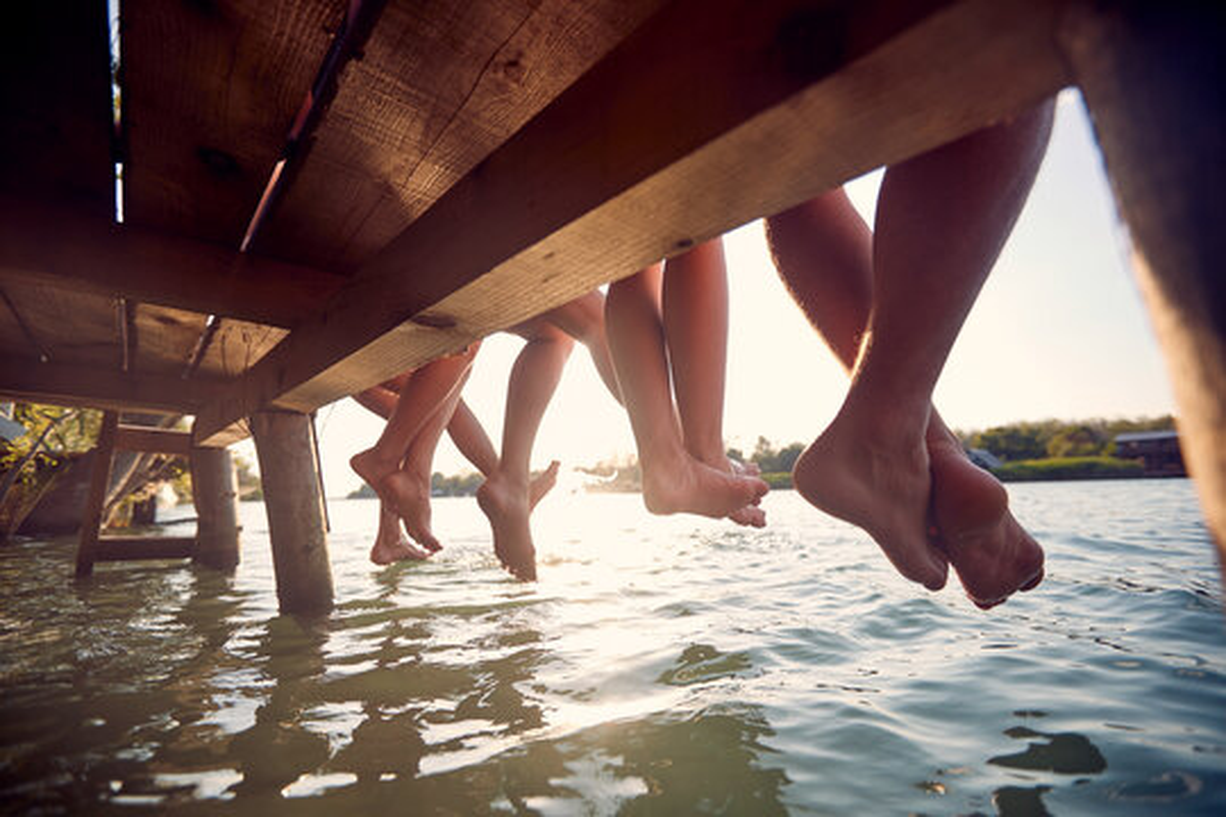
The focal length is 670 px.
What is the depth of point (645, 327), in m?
1.390
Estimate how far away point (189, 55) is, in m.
1.074
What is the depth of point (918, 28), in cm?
65.1
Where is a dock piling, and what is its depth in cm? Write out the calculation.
Position in the image: (294, 511)
Edges: (278, 411), (309, 611)
Size in pixels = √((309 - 278)² + (611 - 411)²) = 202 px
Physical size ≈ 60.0 cm
Distance = focal length · physical size / size in pixels = 670 · 60.0 / 202 = 199.0 cm
